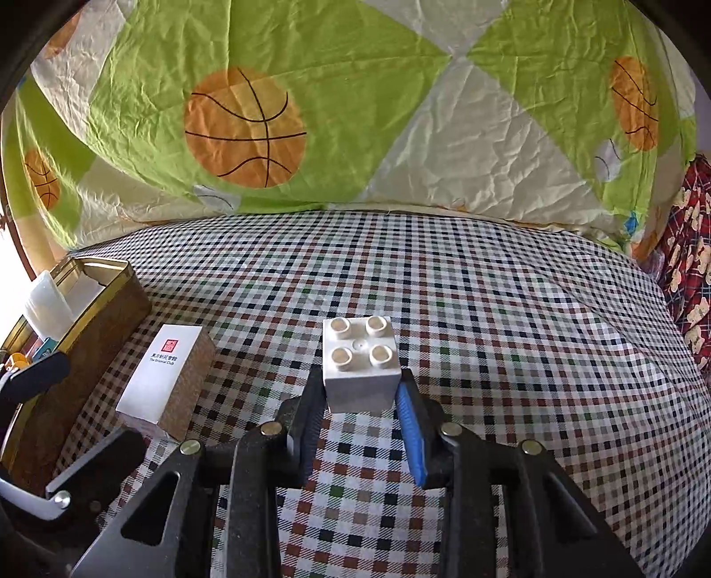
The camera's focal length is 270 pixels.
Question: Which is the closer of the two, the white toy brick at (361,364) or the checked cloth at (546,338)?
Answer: Closer: the white toy brick

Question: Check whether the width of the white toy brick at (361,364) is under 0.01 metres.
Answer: No

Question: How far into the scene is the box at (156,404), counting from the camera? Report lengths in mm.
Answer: 114 millimetres from the camera.

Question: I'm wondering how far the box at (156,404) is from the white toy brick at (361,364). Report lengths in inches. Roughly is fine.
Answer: It's about 5 inches.

